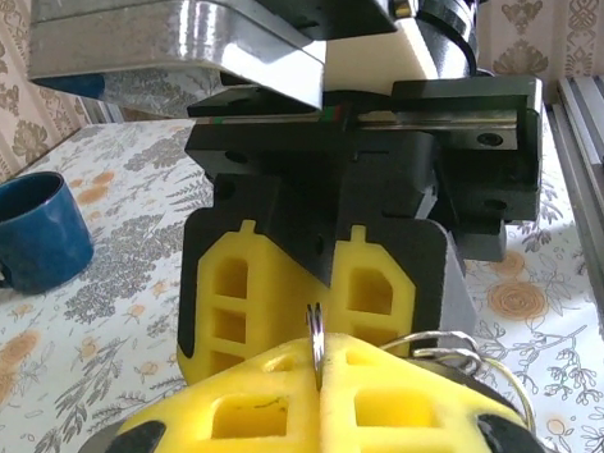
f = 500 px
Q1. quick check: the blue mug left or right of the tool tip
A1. left

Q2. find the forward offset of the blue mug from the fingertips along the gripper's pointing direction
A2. about 294 mm

